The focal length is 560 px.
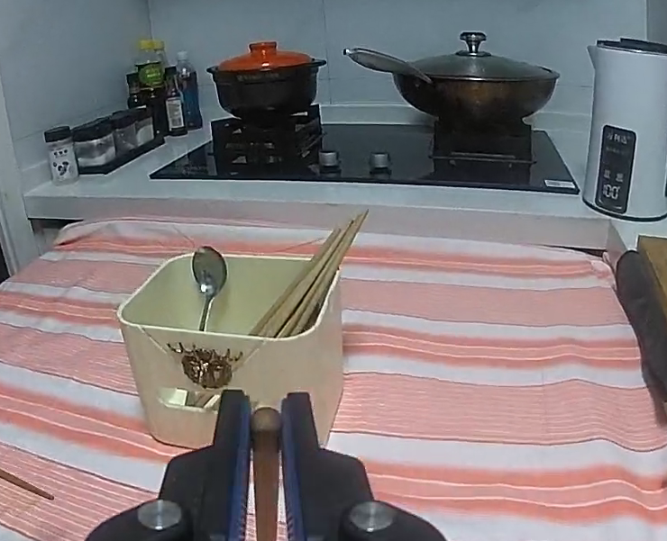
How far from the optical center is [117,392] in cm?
50.4

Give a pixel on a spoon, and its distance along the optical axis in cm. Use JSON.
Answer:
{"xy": [209, 281], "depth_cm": 50.9}

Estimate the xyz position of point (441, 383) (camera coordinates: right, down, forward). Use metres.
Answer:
(0.103, 0.107, 0.515)

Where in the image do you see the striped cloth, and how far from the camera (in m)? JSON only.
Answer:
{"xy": [497, 402], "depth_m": 0.483}

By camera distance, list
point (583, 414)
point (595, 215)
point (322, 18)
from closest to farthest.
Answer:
point (583, 414), point (595, 215), point (322, 18)

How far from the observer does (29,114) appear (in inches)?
38.49

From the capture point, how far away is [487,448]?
17.08 inches

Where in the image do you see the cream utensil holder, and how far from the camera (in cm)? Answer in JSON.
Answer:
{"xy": [233, 357], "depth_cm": 39.0}

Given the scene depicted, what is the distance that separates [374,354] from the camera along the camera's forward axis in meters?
0.56

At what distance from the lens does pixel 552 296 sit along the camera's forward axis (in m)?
0.64

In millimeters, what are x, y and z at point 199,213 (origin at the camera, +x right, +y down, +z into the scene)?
(-211, -90, 862)

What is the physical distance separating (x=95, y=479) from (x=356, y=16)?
1.20m

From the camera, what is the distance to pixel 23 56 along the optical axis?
0.93 metres

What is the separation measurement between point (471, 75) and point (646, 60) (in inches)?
12.48

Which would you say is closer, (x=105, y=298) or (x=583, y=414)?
(x=583, y=414)

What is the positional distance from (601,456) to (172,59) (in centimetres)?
139.3

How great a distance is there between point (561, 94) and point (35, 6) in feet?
3.97

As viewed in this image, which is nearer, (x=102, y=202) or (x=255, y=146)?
(x=102, y=202)

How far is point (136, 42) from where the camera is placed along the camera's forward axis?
1321 mm

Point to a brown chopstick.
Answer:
(265, 519)

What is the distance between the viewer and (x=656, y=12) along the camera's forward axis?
3.270ft
